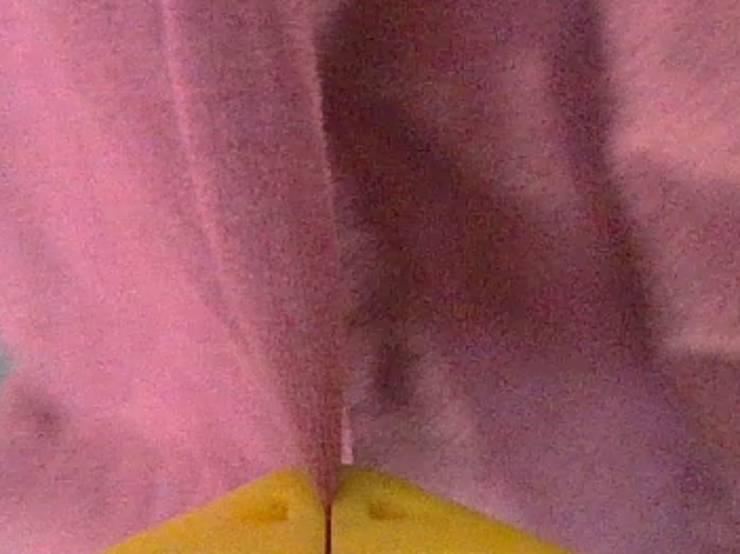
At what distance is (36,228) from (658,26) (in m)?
0.10

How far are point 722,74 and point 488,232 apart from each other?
3.4cm

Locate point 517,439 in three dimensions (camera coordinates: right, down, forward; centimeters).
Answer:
(2.0, 2.2, 11.6)

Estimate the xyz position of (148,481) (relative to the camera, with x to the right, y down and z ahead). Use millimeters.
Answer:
(-40, 36, 149)

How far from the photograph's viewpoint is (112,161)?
0.12m

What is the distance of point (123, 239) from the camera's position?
12.7 centimetres

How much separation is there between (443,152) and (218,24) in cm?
3.1

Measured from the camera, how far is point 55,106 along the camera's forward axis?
0.12 m

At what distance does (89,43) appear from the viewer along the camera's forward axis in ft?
0.36

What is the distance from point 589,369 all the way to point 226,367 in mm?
54

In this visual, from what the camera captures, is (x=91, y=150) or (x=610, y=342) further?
(x=91, y=150)

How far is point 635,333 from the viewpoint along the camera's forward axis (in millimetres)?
100

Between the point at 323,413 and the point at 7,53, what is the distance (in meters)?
0.08

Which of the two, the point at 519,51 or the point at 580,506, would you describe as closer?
the point at 519,51

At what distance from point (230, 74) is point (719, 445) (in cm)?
7.3

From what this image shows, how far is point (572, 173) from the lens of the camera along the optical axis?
94mm

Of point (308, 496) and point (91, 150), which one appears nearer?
point (308, 496)

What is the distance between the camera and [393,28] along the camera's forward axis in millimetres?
97

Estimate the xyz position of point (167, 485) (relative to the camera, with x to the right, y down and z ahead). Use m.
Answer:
(-0.035, 0.036, 0.146)

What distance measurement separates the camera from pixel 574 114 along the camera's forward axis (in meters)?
0.09

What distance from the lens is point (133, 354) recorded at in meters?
0.14
